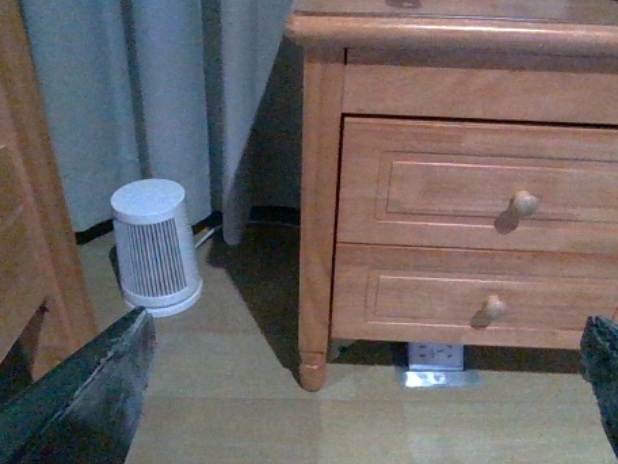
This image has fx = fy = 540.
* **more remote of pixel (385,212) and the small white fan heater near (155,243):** the small white fan heater near (155,243)
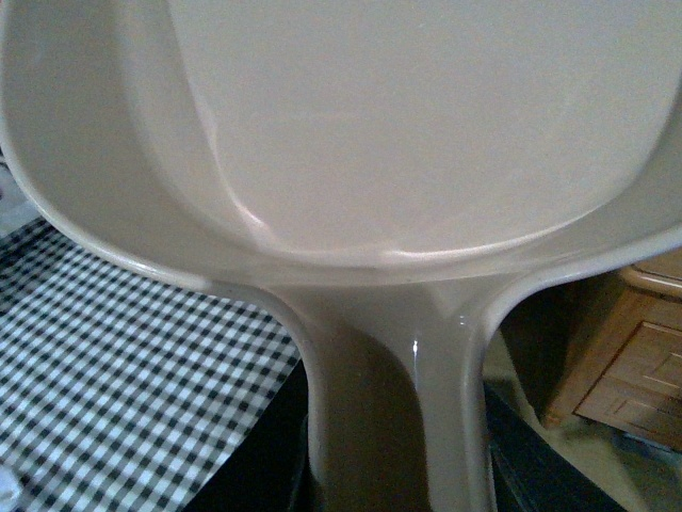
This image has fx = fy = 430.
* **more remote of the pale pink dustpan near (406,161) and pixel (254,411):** pixel (254,411)
